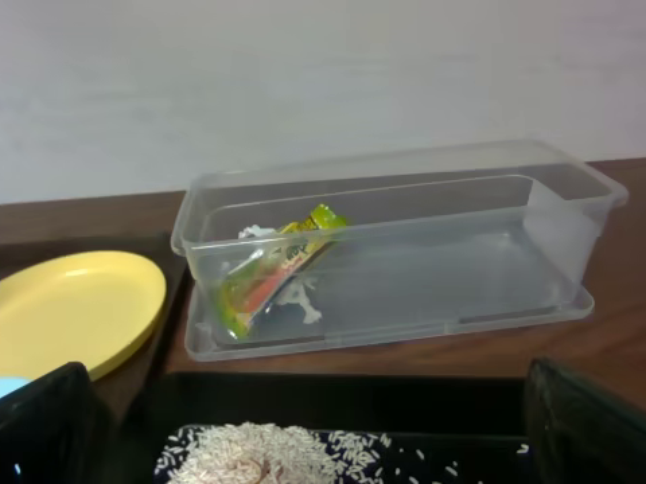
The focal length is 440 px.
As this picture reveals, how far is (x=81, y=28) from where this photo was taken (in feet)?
1.650

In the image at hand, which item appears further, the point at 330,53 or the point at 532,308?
the point at 330,53

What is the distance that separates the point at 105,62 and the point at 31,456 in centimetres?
56.0

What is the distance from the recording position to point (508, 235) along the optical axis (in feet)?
1.315

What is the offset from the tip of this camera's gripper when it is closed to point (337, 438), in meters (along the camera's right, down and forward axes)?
(0.014, 0.086, 0.172)

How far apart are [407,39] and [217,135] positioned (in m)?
0.266

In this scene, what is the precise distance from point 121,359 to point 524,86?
54.9 centimetres

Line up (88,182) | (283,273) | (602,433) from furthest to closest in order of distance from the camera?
(88,182)
(283,273)
(602,433)

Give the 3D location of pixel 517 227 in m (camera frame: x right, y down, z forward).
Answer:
(0.171, -0.012, 0.394)

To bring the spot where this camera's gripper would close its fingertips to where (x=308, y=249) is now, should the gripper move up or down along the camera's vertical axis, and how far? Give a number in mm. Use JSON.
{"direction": "up", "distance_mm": 29}

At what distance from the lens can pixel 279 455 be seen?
25.7 cm

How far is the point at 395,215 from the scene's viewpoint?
1.382 feet

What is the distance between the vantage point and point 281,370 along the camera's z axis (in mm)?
317

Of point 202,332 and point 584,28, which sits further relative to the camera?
point 584,28

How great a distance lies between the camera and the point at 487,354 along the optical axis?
1.062 feet

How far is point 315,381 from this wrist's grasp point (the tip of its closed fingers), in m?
0.176

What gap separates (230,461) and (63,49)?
0.521 m

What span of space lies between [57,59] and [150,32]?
12.5 cm

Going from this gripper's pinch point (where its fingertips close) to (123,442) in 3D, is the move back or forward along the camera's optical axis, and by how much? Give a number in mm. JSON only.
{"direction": "forward", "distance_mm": 146}

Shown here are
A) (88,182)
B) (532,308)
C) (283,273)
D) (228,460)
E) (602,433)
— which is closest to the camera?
(602,433)

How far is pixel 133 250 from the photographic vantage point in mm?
467

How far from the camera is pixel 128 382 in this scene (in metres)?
0.310

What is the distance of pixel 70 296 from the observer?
40.2 cm

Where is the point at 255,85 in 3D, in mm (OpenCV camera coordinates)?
(-86, -197, 544)

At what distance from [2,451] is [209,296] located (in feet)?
0.854

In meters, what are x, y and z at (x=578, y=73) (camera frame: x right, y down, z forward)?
(0.315, -0.209, 0.554)

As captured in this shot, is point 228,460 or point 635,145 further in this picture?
point 635,145
